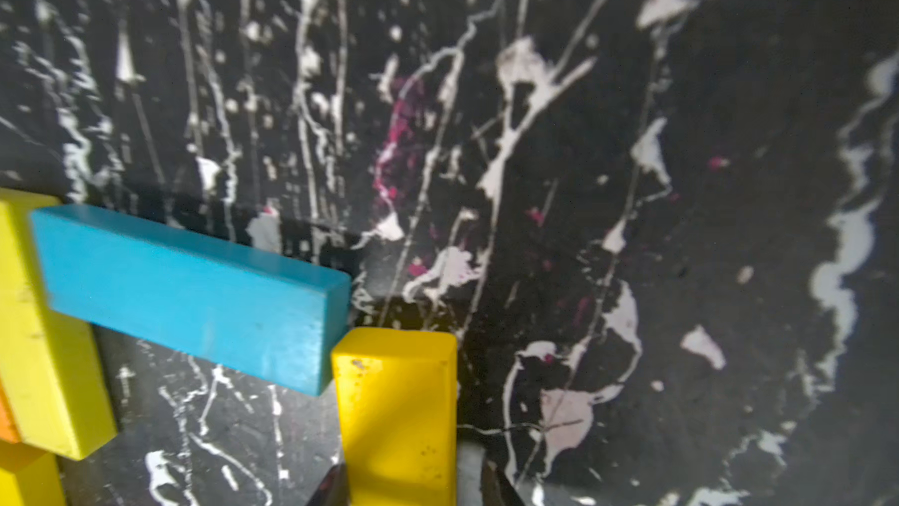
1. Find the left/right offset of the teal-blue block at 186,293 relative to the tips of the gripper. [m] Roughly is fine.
The lateral shift required before the jaws line up with the teal-blue block at 186,293 is 0.06 m left.
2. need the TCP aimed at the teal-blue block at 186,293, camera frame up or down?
In my own camera frame, to point at the teal-blue block at 186,293 I have to go up.
